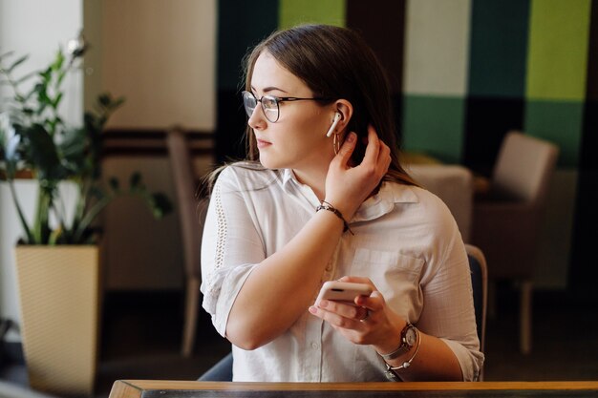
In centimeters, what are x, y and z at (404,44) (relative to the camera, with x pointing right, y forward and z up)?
(54, 441, 80)

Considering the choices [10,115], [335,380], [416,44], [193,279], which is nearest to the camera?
[335,380]

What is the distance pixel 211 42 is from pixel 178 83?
0.26 metres

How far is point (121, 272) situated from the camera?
4.42m

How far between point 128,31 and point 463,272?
2.98 metres

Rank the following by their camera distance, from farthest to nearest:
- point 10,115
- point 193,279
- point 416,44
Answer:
point 416,44
point 193,279
point 10,115

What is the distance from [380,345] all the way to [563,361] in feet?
8.54

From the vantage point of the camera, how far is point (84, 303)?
3.21 m

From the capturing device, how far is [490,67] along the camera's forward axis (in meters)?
4.46

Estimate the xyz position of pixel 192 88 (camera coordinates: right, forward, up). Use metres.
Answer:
(-0.54, 4.31, 0.56)

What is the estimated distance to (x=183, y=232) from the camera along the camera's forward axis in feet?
12.3

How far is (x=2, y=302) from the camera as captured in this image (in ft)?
11.9

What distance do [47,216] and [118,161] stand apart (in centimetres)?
110

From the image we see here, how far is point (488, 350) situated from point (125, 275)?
186cm

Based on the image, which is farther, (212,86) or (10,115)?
(212,86)

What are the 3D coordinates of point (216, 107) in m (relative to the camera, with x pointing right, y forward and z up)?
(-0.42, 4.33, 0.46)

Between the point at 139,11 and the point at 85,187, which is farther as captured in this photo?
the point at 139,11

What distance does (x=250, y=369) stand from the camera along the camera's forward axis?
5.31 ft

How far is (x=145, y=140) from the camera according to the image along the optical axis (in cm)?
431

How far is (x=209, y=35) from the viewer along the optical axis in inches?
168

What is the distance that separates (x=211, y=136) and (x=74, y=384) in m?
1.52

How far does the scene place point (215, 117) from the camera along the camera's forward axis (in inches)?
171

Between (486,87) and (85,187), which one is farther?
(486,87)
